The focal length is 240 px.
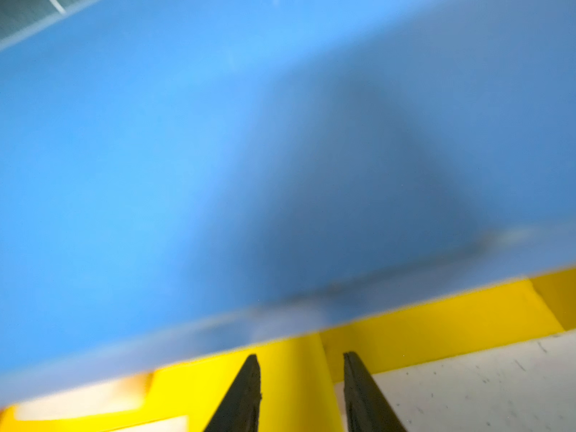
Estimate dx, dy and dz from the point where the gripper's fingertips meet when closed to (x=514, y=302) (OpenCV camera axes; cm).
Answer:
(11.5, -1.2, 2.8)

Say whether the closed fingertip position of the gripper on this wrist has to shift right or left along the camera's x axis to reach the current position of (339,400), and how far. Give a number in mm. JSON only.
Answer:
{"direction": "right", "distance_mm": 25}

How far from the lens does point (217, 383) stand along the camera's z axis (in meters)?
0.142

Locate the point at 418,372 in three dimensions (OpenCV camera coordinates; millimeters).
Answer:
(71, 79, 125)

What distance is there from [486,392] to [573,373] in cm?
4.0

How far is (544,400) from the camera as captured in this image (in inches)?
4.15

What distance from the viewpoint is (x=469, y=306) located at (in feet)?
0.409

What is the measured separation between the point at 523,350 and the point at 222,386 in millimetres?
163

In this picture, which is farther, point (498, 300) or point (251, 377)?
point (498, 300)

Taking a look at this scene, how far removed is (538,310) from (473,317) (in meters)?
0.031

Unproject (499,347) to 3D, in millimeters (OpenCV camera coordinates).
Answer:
(111, 64, 120)

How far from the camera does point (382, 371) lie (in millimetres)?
127

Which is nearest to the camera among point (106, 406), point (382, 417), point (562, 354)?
point (382, 417)

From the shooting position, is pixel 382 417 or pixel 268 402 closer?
pixel 382 417

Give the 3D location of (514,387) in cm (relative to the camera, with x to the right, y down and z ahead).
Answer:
(11.1, 7.8, 11.1)

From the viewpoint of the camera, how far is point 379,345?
0.128m

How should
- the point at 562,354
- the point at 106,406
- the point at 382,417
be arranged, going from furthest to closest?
the point at 106,406 → the point at 562,354 → the point at 382,417

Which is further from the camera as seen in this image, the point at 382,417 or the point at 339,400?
the point at 339,400

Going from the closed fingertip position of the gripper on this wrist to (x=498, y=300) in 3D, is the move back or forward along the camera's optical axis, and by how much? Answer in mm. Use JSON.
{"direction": "forward", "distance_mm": 31}

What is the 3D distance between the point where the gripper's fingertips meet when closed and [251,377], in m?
0.023

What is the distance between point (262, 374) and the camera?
0.137m

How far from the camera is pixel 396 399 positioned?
0.401 feet

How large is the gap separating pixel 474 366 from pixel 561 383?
0.117 ft

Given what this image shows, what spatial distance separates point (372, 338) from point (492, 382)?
6.0 cm

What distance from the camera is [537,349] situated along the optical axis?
115 mm

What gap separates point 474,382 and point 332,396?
7.3 cm

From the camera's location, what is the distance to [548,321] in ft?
0.374
